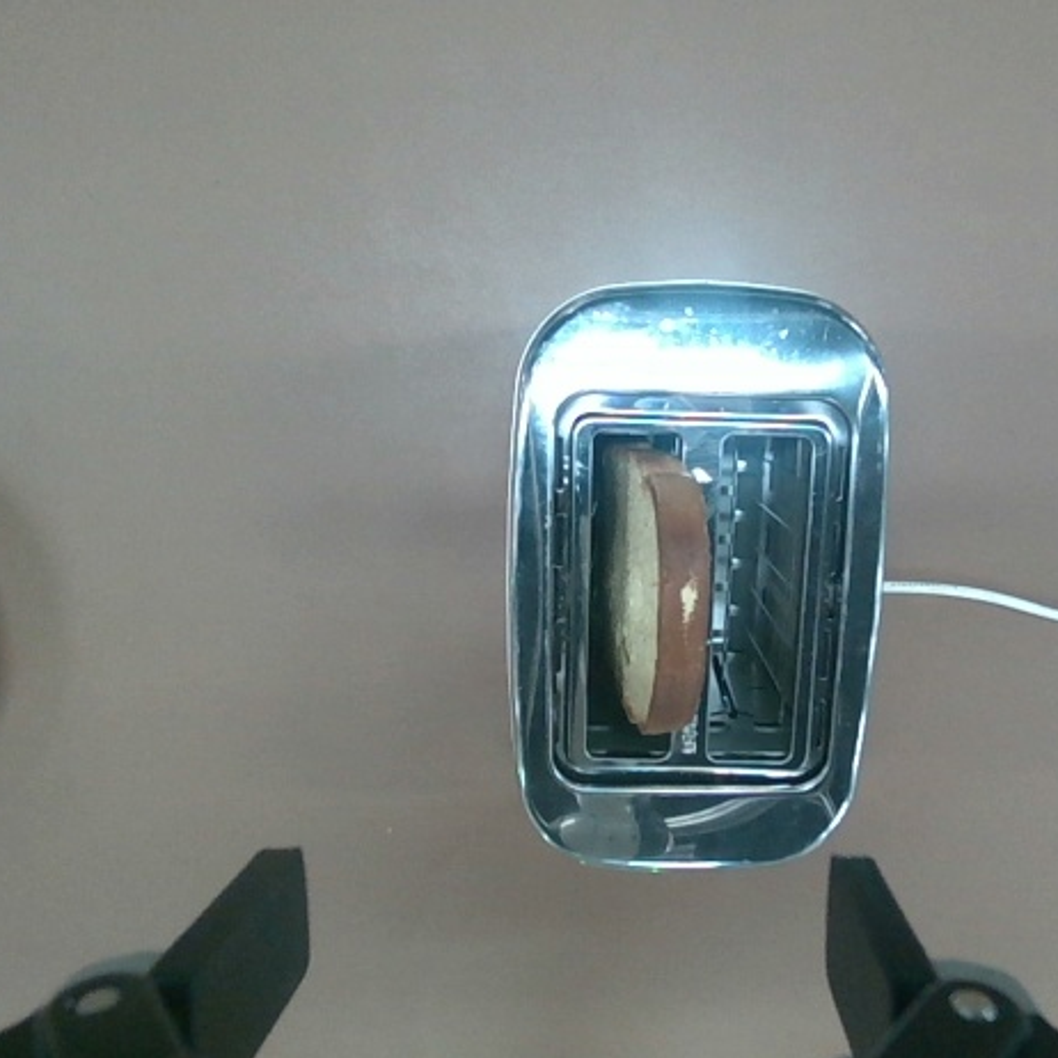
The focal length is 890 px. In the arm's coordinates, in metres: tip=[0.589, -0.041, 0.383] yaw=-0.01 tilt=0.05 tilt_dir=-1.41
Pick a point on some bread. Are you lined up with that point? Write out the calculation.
Bread: pixel (658, 566)
Spot straight below the gripper: (600, 608)
Gap right in the picture ≈ 0.022 m
Gap up in the picture ≈ 0.030 m
Picture right, in the arm's axes = (cos(yaw), sin(yaw)) = (cos(-0.01), sin(-0.01)) = (1.000, -0.010)
Picture up, in the arm's axes = (-sin(yaw), cos(yaw)) = (0.010, 1.000)
Move = gap right × picture right + gap up × picture up = 0.022 × (1.000, -0.010) + 0.030 × (0.010, 1.000) = (0.022, 0.030) m
Target = tip + move = (0.589, -0.041) + (0.022, 0.030) = (0.611, -0.011) m
Length of the move = √(0.022² + 0.030²) = 0.037 m
Lined up (within 0.02 m)? 0.037 ≥ 0.02, so no
